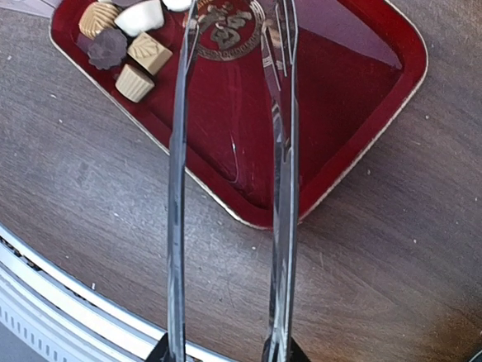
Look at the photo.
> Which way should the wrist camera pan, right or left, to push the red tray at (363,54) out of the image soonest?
left
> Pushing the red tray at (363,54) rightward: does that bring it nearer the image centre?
no
